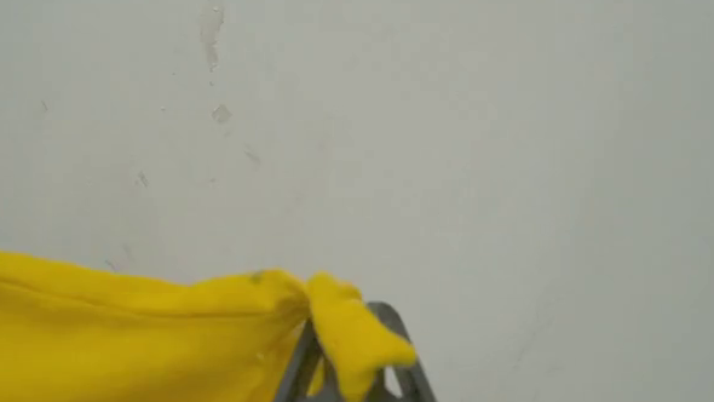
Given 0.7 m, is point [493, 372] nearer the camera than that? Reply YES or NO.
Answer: YES
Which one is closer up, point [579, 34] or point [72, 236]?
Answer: point [579, 34]
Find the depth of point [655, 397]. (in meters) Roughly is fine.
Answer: 0.48 m
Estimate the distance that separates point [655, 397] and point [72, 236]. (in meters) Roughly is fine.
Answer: 0.54 m
